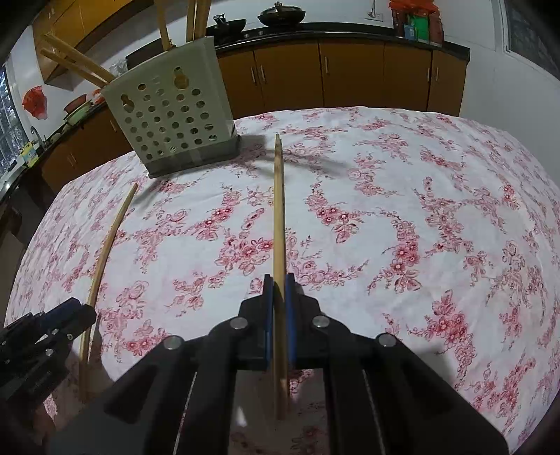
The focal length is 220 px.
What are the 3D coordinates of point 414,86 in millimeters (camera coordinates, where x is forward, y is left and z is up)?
(1012, -935, 973)

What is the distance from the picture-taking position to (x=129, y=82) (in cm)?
14.1

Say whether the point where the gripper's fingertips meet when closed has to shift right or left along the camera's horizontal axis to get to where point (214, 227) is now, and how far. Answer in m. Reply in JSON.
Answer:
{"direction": "left", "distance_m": 0.054}

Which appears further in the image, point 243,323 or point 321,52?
point 321,52

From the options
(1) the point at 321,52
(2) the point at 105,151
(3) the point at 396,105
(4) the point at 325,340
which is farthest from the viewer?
(2) the point at 105,151

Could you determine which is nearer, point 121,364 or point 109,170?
point 121,364

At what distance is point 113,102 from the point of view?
0.154 m

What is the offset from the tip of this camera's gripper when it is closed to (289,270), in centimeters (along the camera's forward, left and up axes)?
(1.0, -0.6, 0.9)

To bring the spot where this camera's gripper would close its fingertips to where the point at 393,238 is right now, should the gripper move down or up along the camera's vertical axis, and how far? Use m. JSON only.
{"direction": "up", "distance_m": 0.029}

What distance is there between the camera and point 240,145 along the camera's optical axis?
0.844ft

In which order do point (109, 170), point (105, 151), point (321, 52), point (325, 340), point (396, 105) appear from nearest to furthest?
1. point (325, 340)
2. point (109, 170)
3. point (321, 52)
4. point (396, 105)
5. point (105, 151)

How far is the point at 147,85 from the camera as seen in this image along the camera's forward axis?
151 millimetres

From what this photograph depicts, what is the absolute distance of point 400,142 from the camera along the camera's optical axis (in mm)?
224

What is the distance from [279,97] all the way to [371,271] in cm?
134.8

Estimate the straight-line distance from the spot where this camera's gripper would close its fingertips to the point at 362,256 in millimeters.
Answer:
59

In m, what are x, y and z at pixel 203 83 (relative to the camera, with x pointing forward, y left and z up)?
(0.165, 0.073, 0.140)

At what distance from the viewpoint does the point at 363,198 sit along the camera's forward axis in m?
0.171

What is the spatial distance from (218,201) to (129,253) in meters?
0.104

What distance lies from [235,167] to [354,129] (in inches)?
6.44

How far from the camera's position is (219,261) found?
5.95 inches

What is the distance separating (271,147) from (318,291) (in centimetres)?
18.0

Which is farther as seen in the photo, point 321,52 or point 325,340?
point 321,52

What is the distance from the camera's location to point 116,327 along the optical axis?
123 millimetres

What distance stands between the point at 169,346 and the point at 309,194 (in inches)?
6.14

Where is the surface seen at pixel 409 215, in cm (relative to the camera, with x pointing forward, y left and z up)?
(15.2, -10.7, 1.1)

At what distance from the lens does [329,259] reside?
0.460 ft

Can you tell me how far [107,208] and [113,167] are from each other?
0.510ft
